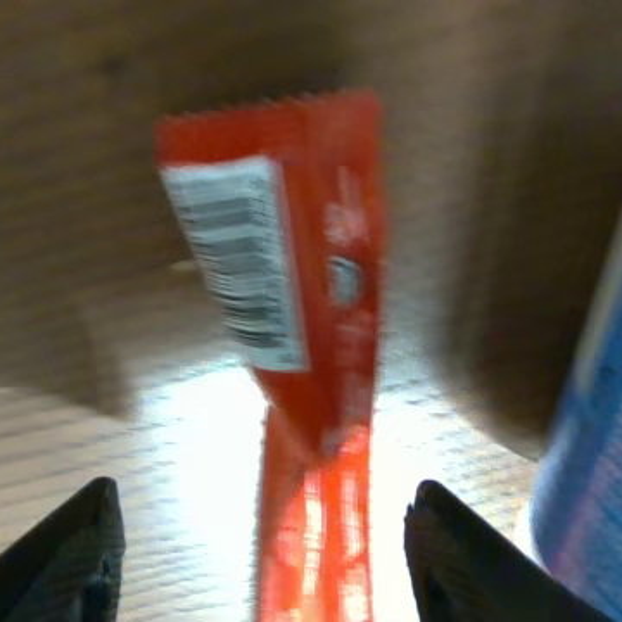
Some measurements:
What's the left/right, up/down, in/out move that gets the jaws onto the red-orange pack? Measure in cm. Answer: right 0.2 cm, up 5.5 cm, forward 0.3 cm
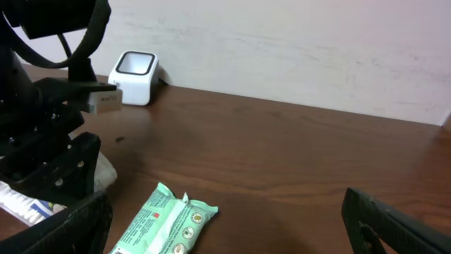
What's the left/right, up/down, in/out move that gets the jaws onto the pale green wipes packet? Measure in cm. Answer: left 5.5 cm, down 11.6 cm, forward 10.4 cm
